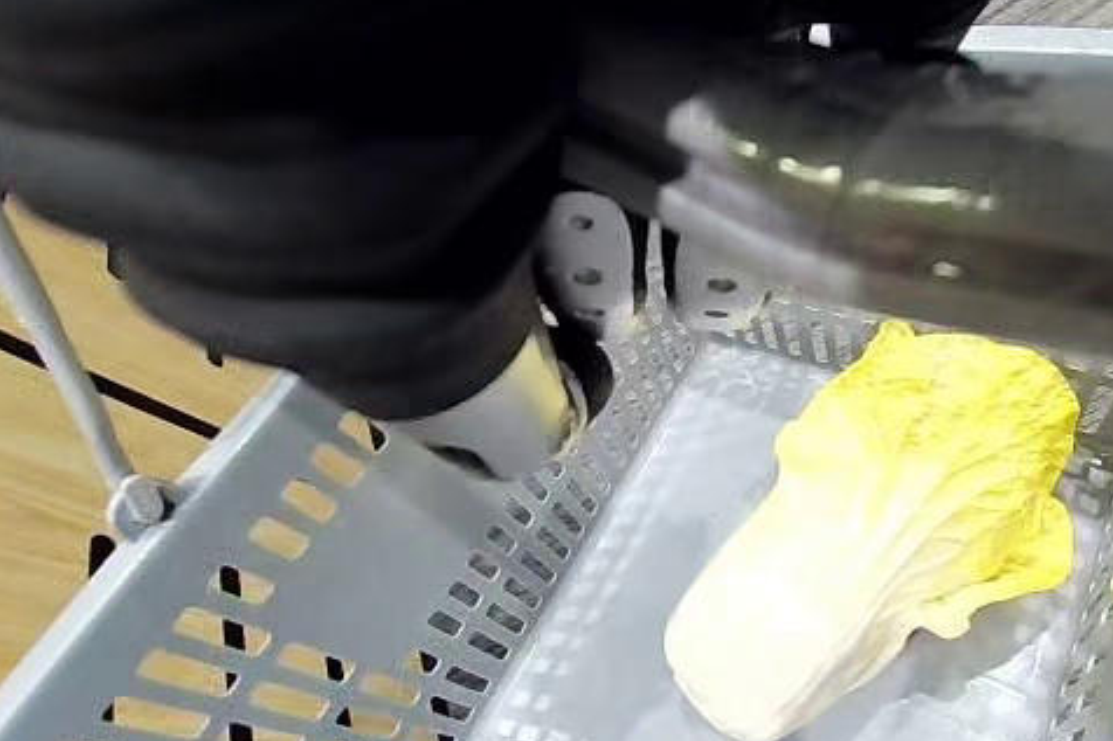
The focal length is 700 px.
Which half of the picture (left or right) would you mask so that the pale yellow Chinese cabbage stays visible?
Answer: Left.
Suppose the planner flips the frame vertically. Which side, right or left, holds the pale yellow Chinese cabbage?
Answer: Right.
